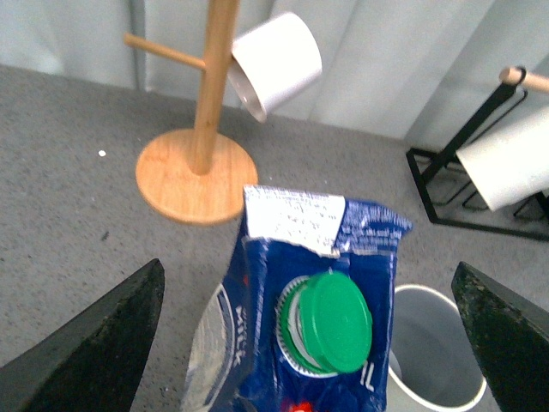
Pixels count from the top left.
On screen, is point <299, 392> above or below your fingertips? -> below
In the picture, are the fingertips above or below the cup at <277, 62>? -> below
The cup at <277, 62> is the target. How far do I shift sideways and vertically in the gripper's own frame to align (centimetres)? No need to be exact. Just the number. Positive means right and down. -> -1, -4
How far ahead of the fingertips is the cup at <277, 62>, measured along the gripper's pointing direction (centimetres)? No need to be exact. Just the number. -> 22
